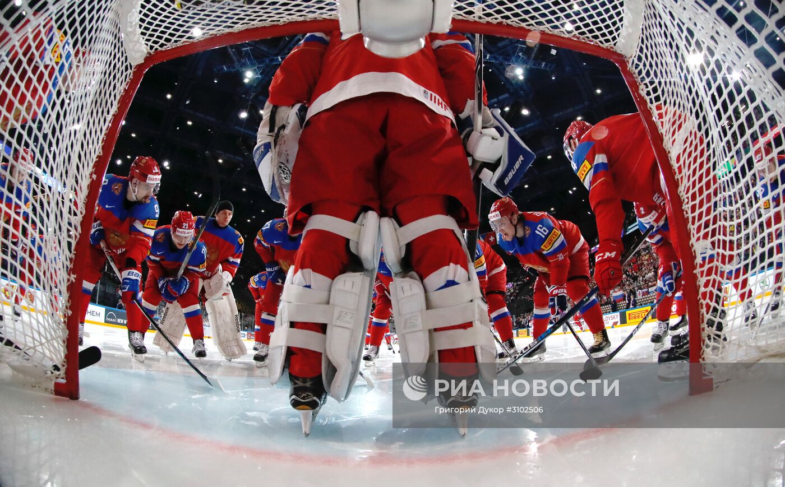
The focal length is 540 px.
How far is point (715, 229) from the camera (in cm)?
173.0
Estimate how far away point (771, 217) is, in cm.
153.7
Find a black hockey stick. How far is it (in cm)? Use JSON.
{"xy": [477, 128], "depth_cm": 178.6}
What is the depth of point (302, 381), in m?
1.425
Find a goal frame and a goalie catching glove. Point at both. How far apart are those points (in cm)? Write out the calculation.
Goal frame: at (332, 23), depth ~ 194.5 cm
Goalie catching glove: at (278, 147), depth ~ 174.7 cm
Gap across the image ~ 50.5 cm
Depth gap = 194.5 - 174.7 = 19.8 cm
Total distance = sqrt(gap across the image**2 + depth gap**2) = sqrt(50.5**2 + 19.8**2) = 54.2 cm
